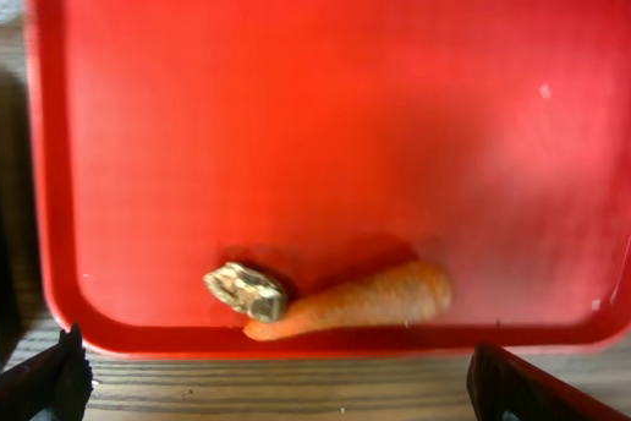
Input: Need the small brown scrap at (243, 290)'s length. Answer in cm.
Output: 5.0 cm
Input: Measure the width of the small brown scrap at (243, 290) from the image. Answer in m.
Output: 0.027 m
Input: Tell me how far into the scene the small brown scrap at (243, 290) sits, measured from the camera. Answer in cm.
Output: 23.6 cm
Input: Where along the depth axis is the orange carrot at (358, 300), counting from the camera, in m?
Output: 0.243 m
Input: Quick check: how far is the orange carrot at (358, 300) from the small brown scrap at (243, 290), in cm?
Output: 7.0 cm
